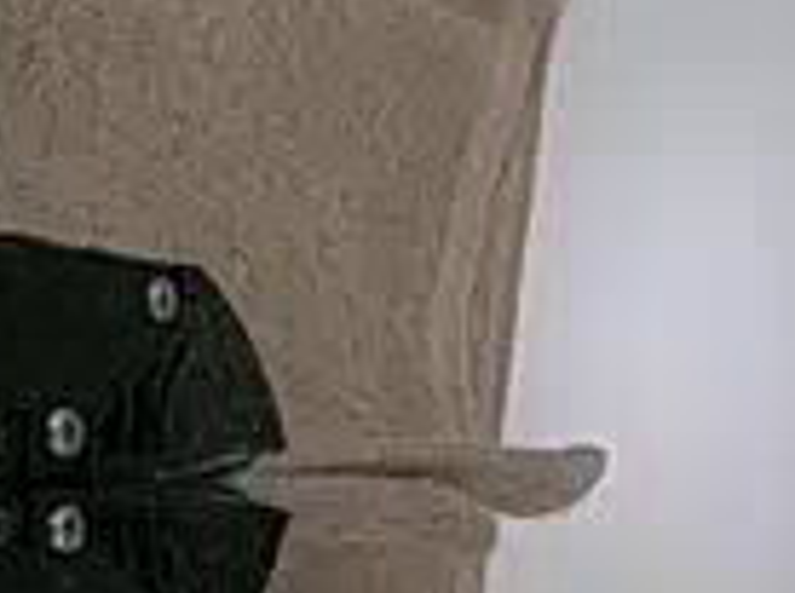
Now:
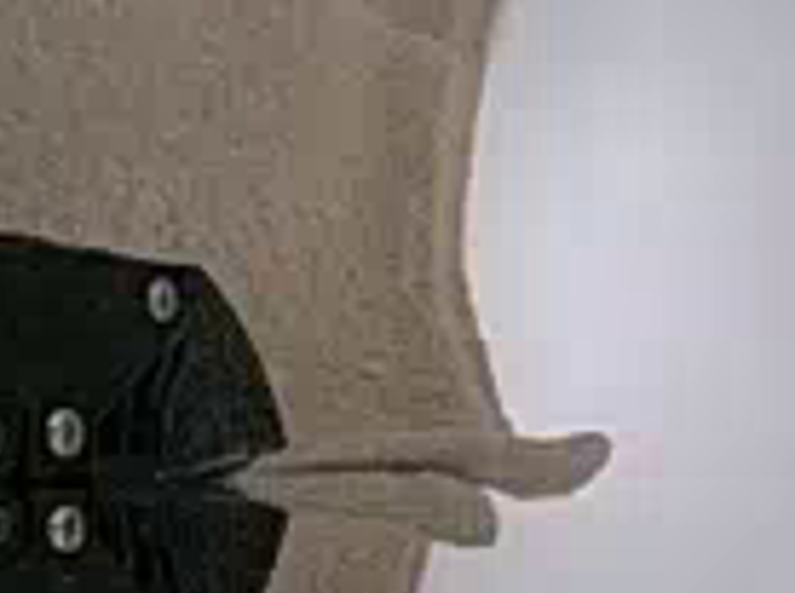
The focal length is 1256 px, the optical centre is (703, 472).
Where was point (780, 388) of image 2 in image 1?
out of view
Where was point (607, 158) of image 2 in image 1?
[636, 277]
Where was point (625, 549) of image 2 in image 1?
out of view
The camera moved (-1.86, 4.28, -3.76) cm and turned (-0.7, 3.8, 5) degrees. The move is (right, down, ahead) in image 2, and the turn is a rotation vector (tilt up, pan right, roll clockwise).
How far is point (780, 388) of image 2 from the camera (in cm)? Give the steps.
Same point in image 1: out of view, so can't triangulate
Depth by eye ~ 44.3 cm
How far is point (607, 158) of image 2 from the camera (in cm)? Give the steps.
Same point in image 1: (636, 277)
Lens distortion: small
Corrected for the turn = (636, 277) rotated by (0.7, -3.8, -5) degrees = (534, 270)
Shift in y = 270 - 158 = 112 px
Pixels from centre = 270 - 472 = -202 px
Depth = (focal length * move down - pixels from centre * move ahead) / shift = (1256 * 4.28 - (-202) * (-3.76)) / 112 = (5375.68 - 759.52) / 112 = 4616.16 / 112 = 41.2 cm
